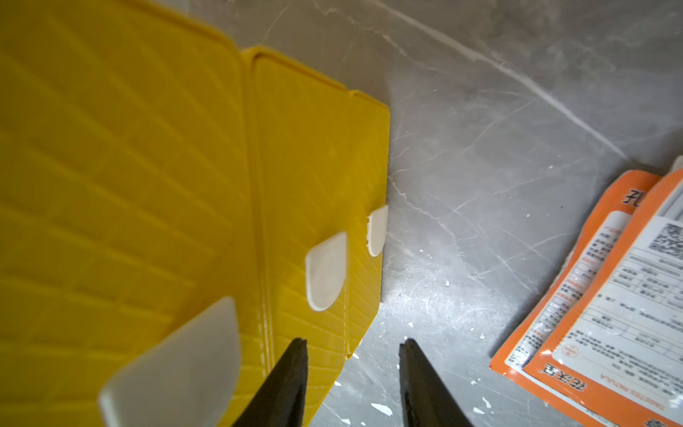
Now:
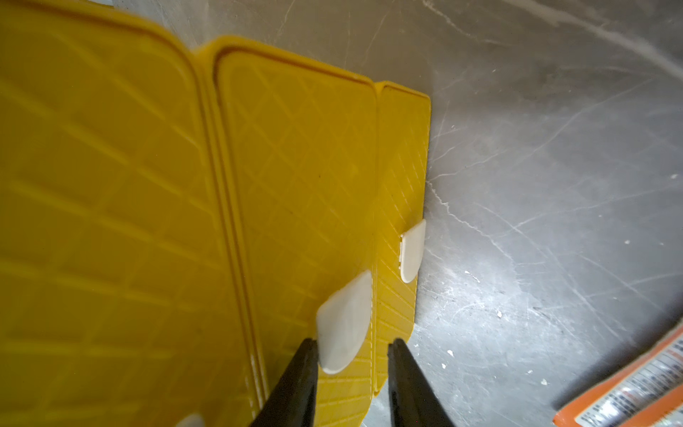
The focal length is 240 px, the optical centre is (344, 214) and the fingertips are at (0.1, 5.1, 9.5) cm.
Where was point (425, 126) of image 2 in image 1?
[385, 129]
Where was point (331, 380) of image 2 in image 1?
[314, 325]
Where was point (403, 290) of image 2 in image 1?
[370, 267]
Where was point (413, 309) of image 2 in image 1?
[379, 288]
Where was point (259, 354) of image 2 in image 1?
[266, 278]
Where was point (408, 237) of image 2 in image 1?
[374, 216]
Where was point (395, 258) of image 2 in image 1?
[364, 236]
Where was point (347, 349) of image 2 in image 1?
[328, 292]
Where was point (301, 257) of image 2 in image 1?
[296, 211]
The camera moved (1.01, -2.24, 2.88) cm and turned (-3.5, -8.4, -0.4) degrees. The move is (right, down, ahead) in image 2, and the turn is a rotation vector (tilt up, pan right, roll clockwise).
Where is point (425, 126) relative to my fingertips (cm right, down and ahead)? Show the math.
In image 1: (385, 129)
Lens distortion: small, but non-square pixels can throw off triangulation
Depth ~ 16.7 cm
Right of the camera ~ 5.6 cm
Down from the camera ~ -5.7 cm
From the fingertips = (right, down, depth) - fingertips = (5.6, -5.7, 16.7) - (0.1, 5.1, 9.5) = (5.5, -10.8, 7.2) cm
Between the fingers? no
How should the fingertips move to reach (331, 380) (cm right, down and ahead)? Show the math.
In image 1: (314, 325)
Lens distortion: small
With the camera's turn undone = (314, 325) rotated by (3.5, 8.4, 0.4) degrees = (349, 307)
Parallax in y = 307 - 380 = -73 px
Pixels from centre = 307 - 214 = 93 px
Depth = (focal length * move down - pixels from centre * move ahead) / parallax = (240 * (-2.24) - 93 * 2.88) / (-73) = (-537.6 - 267.84) / (-73) = -805.44 / (-73) = 11.0 cm
Right of the camera ~ -0.6 cm
Down from the camera ~ 7.1 cm
From the fingertips = (right, down, depth) - fingertips = (-0.6, 7.1, 11.0) - (0.1, 5.1, 9.5) = (-0.7, 2.0, 1.5) cm
Between the fingers? no
